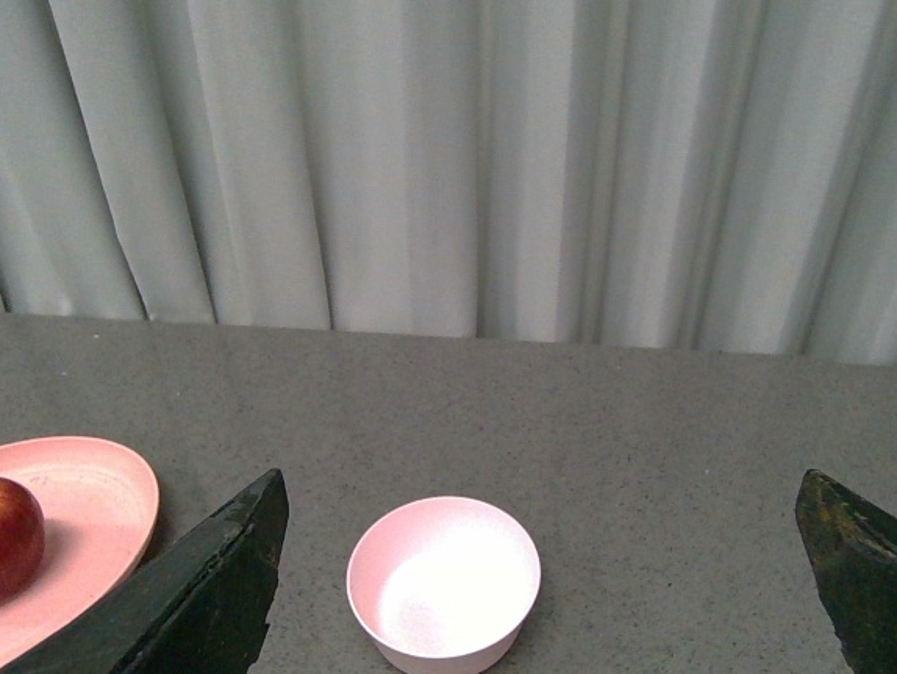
> Is the apple at (11, 518) leftward or rightward of the gripper?
left
> From what the wrist cam shows, up or down to be dead-on the bowl at (444, 571)?
down
> Still short of the apple at (11, 518) after the jaws advance 50 centimetres straight ahead? (yes/no)
no
> Identify whether the bowl at (444, 571) is left or right of the gripper in the image.
left
> In this picture, how far from the camera is the bowl at (444, 571)? No need to be exact. Say it as you would aloud.
forty-three centimetres
> Gripper vs the apple at (11, 518) in the camera picture: move up or move down to point straight at it?
down
